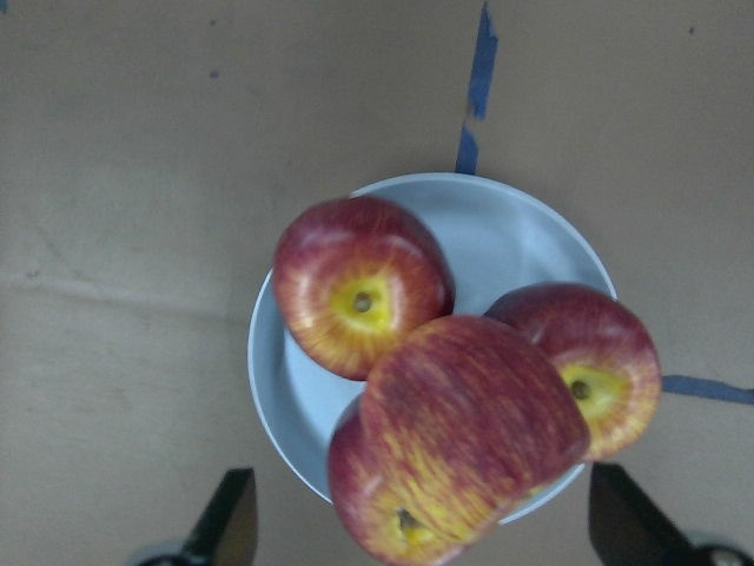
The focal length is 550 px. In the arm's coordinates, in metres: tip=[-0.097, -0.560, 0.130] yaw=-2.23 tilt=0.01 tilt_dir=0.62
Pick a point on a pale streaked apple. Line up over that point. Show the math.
Pale streaked apple: at (470, 413)
Going straight down, the gripper lands at: (418, 464)
Offset right in the image: about 0.016 m
Offset up in the image: about 0.019 m
Image right, in the arm's axes = (cos(yaw), sin(yaw)) = (cos(-2.23), sin(-2.23)) = (-0.612, -0.790)
Image up, in the arm's axes = (-sin(yaw), cos(yaw)) = (0.790, -0.612)
Move = offset right * image right + offset up * image up = 0.016 * (-0.612, -0.790) + 0.019 * (0.790, -0.612) = (0.005, -0.024) m
Target = tip + move = (-0.097, -0.560) + (0.005, -0.024) = (-0.092, -0.584) m
Length of the move = sqrt(0.005^2 + (-0.024)^2) = 0.025 m
Lined up before the move (within 0.02 m)? 0.025 >= 0.02, so no
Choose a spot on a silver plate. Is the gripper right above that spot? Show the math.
Silver plate: at (518, 224)
Going straight down, the gripper lands at: (418, 464)
Offset right in the image: about 0.054 m
Offset up in the image: about 0.075 m
Image right, in the arm's axes = (cos(yaw), sin(yaw)) = (cos(-2.23), sin(-2.23)) = (-0.612, -0.790)
Image up, in the arm's axes = (-sin(yaw), cos(yaw)) = (0.790, -0.612)
Move = offset right * image right + offset up * image up = 0.054 * (-0.612, -0.790) + 0.075 * (0.790, -0.612) = (0.026, -0.089) m
Target = tip + move = (-0.097, -0.560) + (0.026, -0.089) = (-0.071, -0.649) m
Length of the move = sqrt(0.026^2 + (-0.089)^2) = 0.093 m
Lined up (within 0.02 m)? 0.093 >= 0.02, so no
